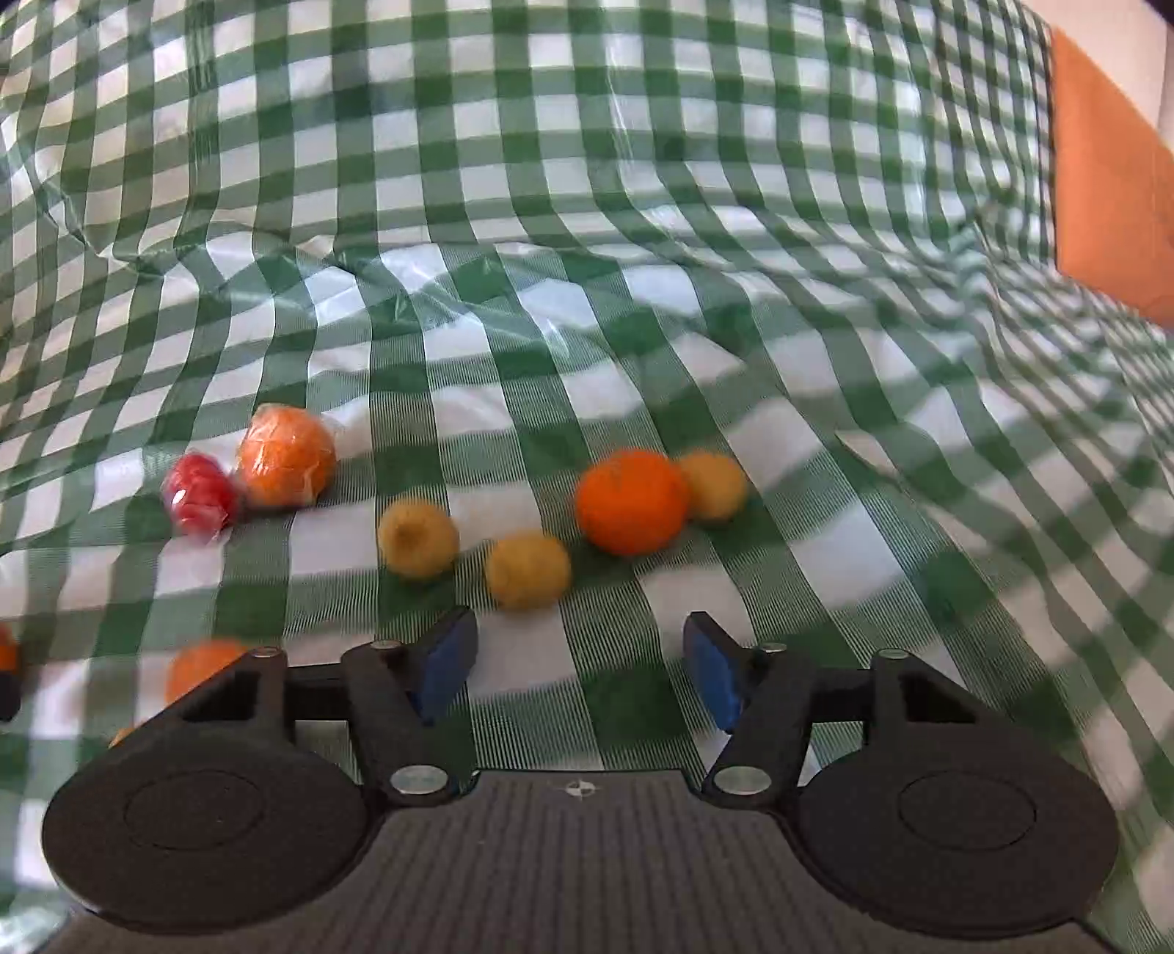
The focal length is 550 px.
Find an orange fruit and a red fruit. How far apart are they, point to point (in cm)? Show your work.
Orange fruit: at (633, 498), depth ≈ 17.5 cm
Red fruit: at (202, 501), depth ≈ 16.9 cm
Difference across the image ≈ 15.8 cm
Depth difference = 17.5 - 16.9 = 0.6 cm
Distance = sqrt(difference across the image^2 + depth difference^2) = sqrt(15.8^2 + 0.6^2) = 15.8 cm
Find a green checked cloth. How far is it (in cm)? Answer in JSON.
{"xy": [389, 173], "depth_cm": 33.0}
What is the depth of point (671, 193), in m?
0.37
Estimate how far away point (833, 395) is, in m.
0.24
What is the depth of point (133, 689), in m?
0.13
